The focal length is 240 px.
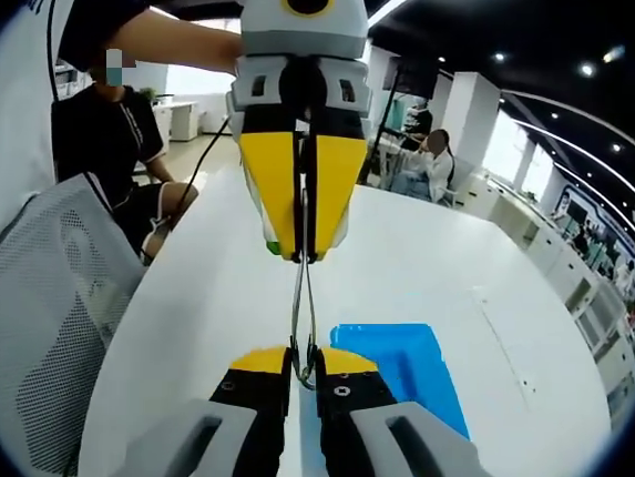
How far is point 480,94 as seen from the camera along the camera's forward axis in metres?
2.705

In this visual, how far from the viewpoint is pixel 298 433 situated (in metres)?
0.157

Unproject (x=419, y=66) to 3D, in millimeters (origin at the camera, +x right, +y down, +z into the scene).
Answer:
(788, -1301, 1293)

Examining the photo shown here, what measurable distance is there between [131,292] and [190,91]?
4684 millimetres

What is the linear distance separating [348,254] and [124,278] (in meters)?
0.356

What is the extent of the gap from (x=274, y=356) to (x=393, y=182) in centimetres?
227.8

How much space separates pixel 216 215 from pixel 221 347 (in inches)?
10.65

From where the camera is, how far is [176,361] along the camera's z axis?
18.0 centimetres

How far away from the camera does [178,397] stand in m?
0.150

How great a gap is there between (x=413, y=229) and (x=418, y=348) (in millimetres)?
388

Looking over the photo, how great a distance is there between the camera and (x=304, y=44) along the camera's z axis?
10.7 cm

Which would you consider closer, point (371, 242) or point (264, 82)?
point (264, 82)

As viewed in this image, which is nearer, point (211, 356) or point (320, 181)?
point (320, 181)

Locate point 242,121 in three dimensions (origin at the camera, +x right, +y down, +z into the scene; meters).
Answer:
(-0.033, -0.053, 0.092)

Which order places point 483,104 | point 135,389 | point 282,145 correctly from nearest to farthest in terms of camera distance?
point 282,145, point 135,389, point 483,104

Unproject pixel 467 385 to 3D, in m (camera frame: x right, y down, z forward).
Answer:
(0.205, 0.194, 0.221)

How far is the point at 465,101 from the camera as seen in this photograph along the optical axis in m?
2.899

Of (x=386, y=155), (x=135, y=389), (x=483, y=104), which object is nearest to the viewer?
(x=135, y=389)

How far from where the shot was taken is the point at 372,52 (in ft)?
10.283

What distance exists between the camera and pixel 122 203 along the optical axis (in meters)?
0.671

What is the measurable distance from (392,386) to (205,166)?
2.874 meters

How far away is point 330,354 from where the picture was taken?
0.095 meters

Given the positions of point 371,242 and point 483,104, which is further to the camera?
point 483,104
